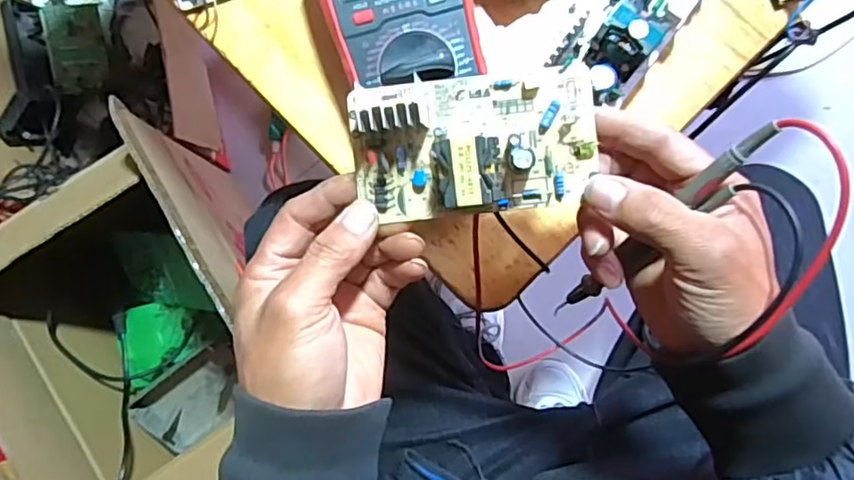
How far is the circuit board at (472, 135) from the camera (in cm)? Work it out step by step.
Endpoints: (353, 158), (597, 137)
Actual span ~ 12.2 cm
Span in pixels = sqrt((597 - 353)**2 + (158 - 137)**2) = 245 px
Focal length ~ 620 px
Depth = focal length * actual span / span in pixels = 620 * 12.2 / 245 = 30.9 cm
